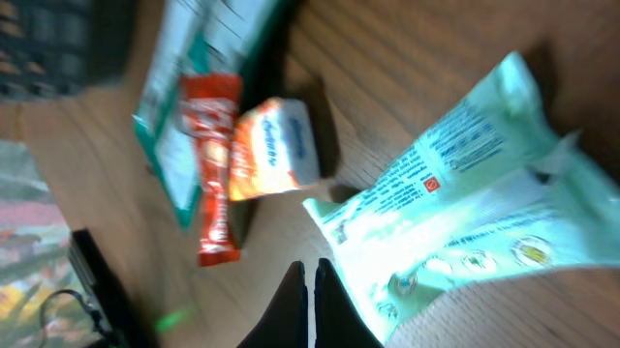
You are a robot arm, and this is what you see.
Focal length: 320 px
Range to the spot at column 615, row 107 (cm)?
I'd estimate 11.6 centimeters.

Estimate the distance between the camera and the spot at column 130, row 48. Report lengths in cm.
It's roughly 32.6 centimeters from the lens.

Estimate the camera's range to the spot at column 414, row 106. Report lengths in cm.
The spot at column 414, row 106 sits about 16.0 centimeters away.

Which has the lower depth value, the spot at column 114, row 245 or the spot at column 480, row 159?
Looks like the spot at column 480, row 159.

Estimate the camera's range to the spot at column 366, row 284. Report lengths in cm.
That's 15.5 centimeters.

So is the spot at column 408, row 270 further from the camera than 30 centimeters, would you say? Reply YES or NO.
NO

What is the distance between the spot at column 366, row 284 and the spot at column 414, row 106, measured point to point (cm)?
It's about 9.3 centimeters.

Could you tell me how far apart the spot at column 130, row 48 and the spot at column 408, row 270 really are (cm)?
My estimate is 34.3 centimeters.

